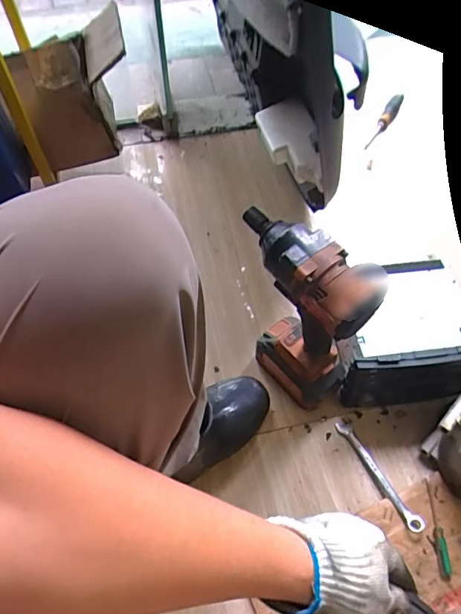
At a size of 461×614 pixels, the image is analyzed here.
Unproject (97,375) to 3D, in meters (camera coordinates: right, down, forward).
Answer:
(-0.073, 0.037, 0.252)

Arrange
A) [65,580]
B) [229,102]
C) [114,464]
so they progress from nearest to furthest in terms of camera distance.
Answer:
[65,580] < [114,464] < [229,102]

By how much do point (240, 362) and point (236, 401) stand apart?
104 mm

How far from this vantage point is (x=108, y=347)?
0.247m

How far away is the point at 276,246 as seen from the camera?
1.734 feet

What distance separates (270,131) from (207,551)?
0.783 m

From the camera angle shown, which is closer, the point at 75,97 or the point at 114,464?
the point at 114,464

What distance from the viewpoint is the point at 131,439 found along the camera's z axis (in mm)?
289

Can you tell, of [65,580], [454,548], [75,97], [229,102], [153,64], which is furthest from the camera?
[153,64]

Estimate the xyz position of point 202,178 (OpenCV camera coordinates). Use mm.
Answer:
(-61, -281, 1007)

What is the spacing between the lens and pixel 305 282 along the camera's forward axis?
0.507 m

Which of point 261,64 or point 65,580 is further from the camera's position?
point 261,64

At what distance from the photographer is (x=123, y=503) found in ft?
0.792

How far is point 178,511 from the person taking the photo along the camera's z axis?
10.53 inches

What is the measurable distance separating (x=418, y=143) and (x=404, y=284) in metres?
0.752

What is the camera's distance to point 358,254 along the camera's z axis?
956mm

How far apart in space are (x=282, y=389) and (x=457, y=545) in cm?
31.0

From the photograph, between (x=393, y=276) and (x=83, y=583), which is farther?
(x=393, y=276)

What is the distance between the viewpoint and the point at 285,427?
70.2 cm

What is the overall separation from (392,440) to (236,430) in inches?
9.44

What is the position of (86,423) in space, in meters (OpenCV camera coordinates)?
(-0.083, 0.067, 0.266)

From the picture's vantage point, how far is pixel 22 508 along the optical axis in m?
0.216

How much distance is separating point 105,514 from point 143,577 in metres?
0.043
